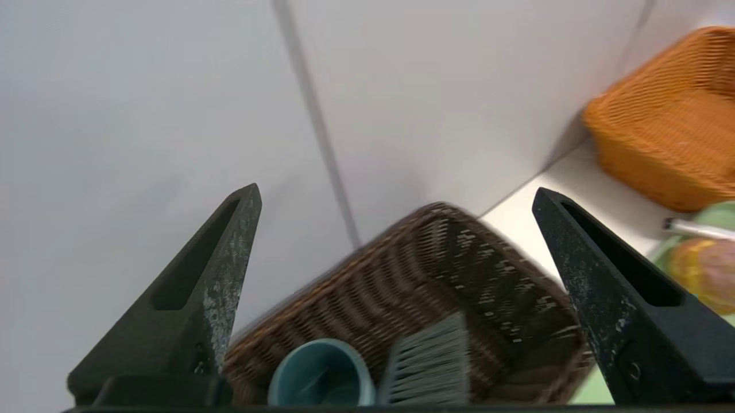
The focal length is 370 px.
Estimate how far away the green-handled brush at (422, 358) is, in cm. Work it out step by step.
Actual size ≈ 6.8 cm
Endpoints: (389, 359), (468, 358)
Apparent size = sqrt((468 - 389)^2 + (359 - 358)^2) = 79 px
Distance = focal length * actual size / apparent size = 370 * 6.8 / 79 = 31.8 cm
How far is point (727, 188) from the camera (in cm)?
35.9
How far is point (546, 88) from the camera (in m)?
0.380
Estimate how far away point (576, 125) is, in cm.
48.8
